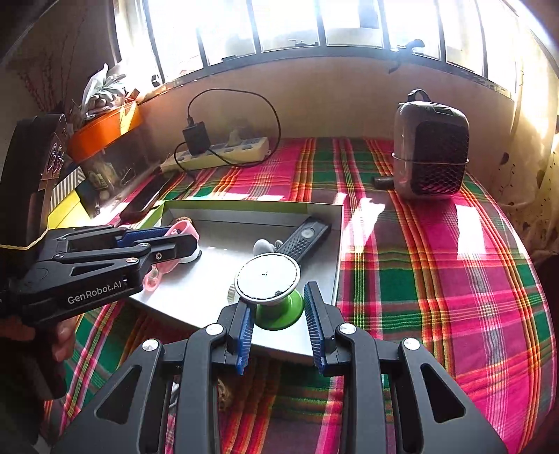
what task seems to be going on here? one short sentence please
the gripper seems to be holding or reaching for a small round green and white object near a box on the table.

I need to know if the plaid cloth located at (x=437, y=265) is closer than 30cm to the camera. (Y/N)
Y

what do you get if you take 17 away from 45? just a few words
it's 28

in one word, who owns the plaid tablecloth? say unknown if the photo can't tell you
unknown

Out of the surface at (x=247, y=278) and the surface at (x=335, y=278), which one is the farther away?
the surface at (x=335, y=278)

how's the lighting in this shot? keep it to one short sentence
bright daylight comes in through the windows at the back and leaves glowing patches on the table.

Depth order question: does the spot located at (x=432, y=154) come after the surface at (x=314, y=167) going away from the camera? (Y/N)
N

